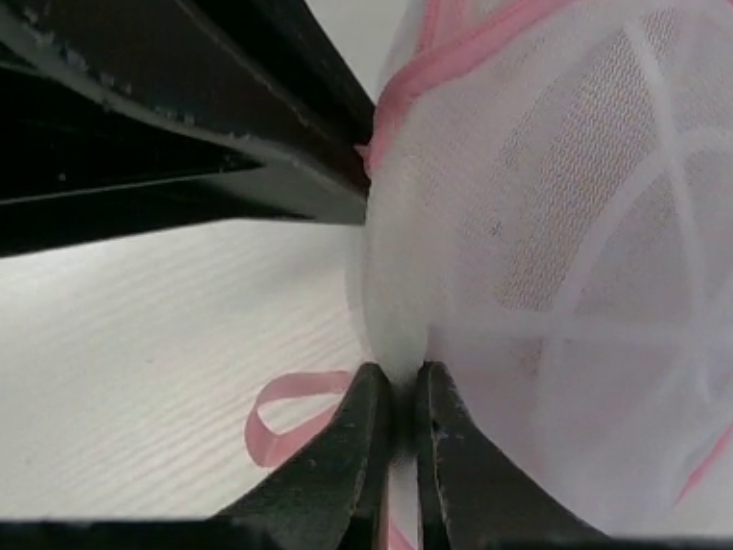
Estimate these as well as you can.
**Is pixel (531,166) further back in the scene than pixel (116,89)? Return a boolean.**
True

**From where this photo was taken, how far away is pixel (658,193)?**
14.7cm.

**From the camera, how far is pixel (528,395)?**
14.5cm.

**Can you tell me which is farther away, pixel (633,466) or pixel (616,152)?**
Pixel (633,466).

**How far does pixel (387,277) lie from the point of view of this shot?**
12.9cm.

**How far do you reckon pixel (616,152) is from pixel (633,466)?**
7.6cm.

**distance from pixel (531,166) to pixel (116,89)?**
7.7cm.

